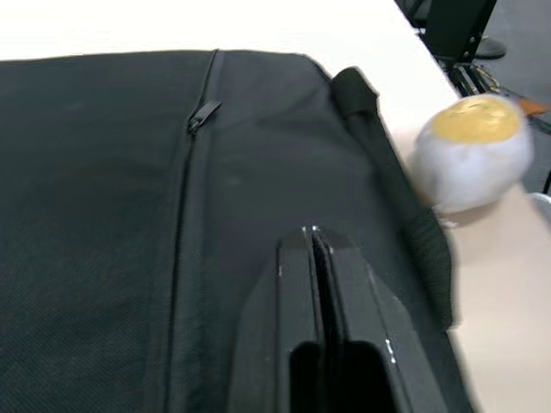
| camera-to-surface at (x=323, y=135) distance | 186 millimetres |
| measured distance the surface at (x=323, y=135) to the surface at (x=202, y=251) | 105 millimetres |
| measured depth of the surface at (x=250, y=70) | 241 millimetres |
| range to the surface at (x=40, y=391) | 88 millimetres |
